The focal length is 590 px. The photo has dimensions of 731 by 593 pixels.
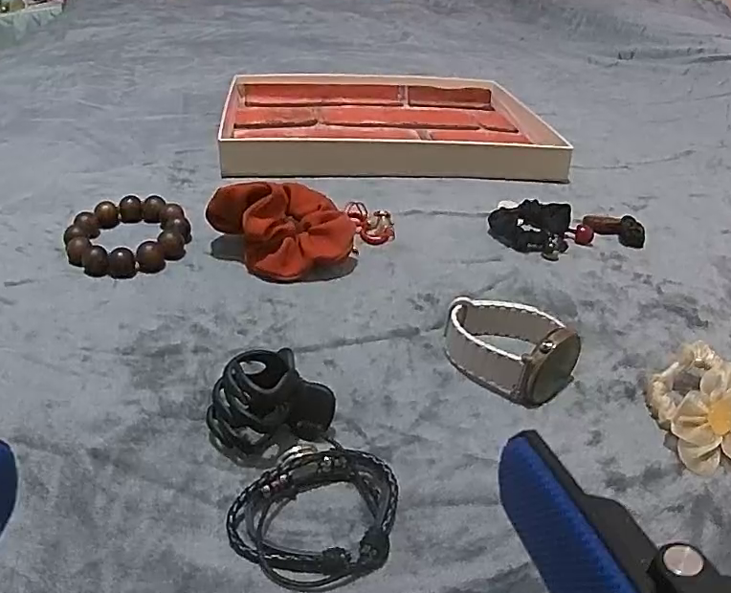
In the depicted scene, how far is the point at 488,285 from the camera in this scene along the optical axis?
1.277 feet

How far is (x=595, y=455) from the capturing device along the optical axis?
277 millimetres

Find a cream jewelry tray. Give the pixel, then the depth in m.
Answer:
[390,162], 0.513 m

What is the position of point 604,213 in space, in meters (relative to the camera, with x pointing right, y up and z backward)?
(0.220, 0.071, -0.503)

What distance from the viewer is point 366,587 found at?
21.0cm

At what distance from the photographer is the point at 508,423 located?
293 millimetres

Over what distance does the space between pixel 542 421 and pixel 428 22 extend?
1.16 metres

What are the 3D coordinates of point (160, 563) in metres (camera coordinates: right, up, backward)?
(-0.077, -0.108, -0.206)

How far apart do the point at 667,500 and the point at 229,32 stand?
3.494 feet

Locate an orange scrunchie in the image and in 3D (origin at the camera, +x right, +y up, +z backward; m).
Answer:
(281,229), at (-0.053, 0.043, -0.374)

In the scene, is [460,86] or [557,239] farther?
[460,86]

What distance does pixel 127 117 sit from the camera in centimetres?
62.8

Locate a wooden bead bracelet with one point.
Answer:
(127, 235)

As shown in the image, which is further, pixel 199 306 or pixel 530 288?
pixel 530 288

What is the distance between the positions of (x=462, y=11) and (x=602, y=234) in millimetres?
1166

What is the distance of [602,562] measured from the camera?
79 millimetres

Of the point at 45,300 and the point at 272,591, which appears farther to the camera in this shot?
the point at 45,300

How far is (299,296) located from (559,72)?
0.79m

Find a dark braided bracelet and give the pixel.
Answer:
(317,520)

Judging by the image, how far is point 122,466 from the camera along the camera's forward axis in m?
0.24

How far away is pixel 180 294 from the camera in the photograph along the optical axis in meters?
0.36

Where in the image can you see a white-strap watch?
[516,347]
